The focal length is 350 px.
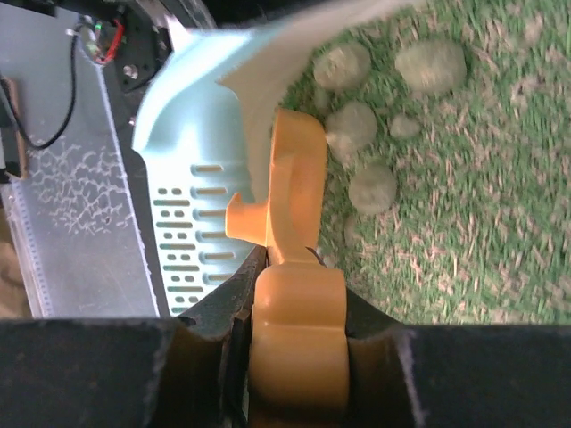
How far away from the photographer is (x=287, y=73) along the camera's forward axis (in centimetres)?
21.4

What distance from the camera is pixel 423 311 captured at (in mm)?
228

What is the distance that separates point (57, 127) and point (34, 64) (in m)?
0.099

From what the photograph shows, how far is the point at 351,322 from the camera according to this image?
8.5 cm

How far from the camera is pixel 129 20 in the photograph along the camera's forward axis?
1.196 feet

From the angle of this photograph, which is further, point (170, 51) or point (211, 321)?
point (170, 51)

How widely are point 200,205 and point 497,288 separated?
0.179m

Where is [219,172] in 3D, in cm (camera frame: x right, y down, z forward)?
(-4.1, -2.4, 20.4)

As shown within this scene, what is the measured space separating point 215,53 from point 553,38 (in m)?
0.158

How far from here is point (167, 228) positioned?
0.732 feet

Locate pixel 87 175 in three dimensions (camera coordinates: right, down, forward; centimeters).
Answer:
(-27.2, -5.3, 47.0)

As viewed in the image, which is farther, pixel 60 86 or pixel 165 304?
pixel 60 86

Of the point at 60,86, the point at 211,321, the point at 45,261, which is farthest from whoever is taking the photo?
the point at 45,261

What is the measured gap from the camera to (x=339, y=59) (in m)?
0.205

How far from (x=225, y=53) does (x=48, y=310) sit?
24.58 inches

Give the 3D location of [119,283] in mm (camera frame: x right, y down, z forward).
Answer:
(-226, 94, 466)

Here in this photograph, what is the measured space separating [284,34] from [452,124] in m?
0.107

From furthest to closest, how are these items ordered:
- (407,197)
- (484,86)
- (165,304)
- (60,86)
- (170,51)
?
(60,86), (165,304), (170,51), (407,197), (484,86)

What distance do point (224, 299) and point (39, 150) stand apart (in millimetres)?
583

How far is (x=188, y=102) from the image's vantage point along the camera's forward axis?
0.188m

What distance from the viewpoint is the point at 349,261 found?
0.253m

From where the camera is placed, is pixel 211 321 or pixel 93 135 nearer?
pixel 211 321

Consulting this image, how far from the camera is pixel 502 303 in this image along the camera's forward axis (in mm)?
196
